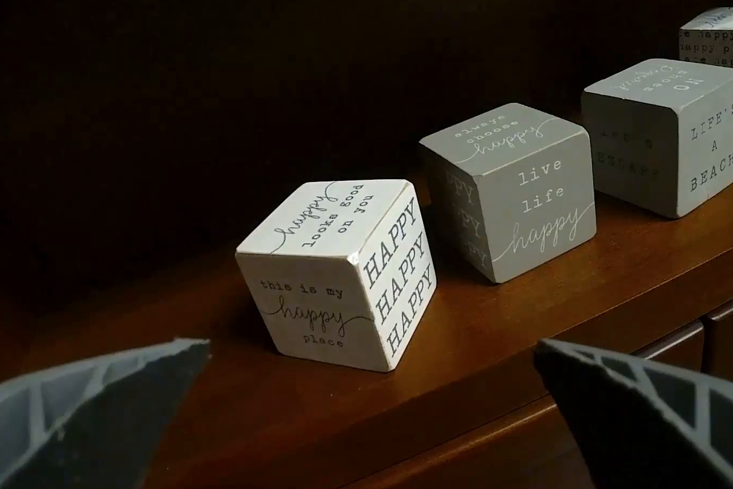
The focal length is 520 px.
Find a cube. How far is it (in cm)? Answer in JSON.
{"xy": [337, 270], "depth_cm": 25.1}
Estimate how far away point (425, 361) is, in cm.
27.3
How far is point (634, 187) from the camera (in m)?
0.34
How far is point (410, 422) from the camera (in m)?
0.26
